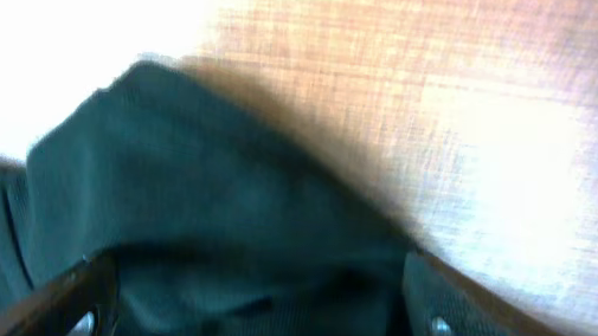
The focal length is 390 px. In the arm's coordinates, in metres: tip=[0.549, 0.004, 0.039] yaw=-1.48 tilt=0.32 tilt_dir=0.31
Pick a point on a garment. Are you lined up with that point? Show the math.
Garment: at (261, 254)
Spot straight below the gripper: (274, 229)
Offset right in the image ≈ -0.005 m
Offset up in the image ≈ -0.009 m
Image right, in the arm's axes = (cos(yaw), sin(yaw)) = (cos(-1.48), sin(-1.48)) = (0.091, -0.996)
Image up, in the arm's axes = (-sin(yaw), cos(yaw)) = (0.996, 0.091)
Move = offset right × image right + offset up × image up = -0.005 × (0.091, -0.996) + (-0.009) × (0.996, 0.091) = (-0.009, 0.004) m
New position = tip + move = (0.549, 0.004) + (-0.009, 0.004) = (0.540, 0.008) m
Length of the move = √((-0.009)² + 0.004²) = 0.010 m
Lined up (within 0.02 m)? 0.010 < 0.02, so yes
